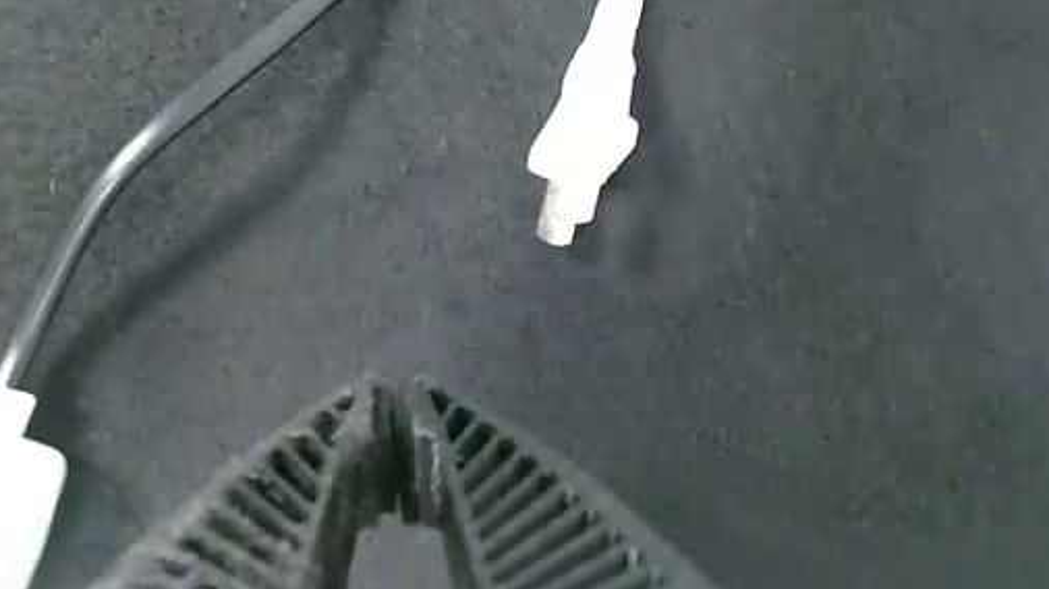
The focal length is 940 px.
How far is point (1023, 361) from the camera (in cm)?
17.1
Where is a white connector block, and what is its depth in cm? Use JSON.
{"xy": [585, 144], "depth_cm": 16.6}
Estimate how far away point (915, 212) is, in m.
0.176
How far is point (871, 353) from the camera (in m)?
0.171
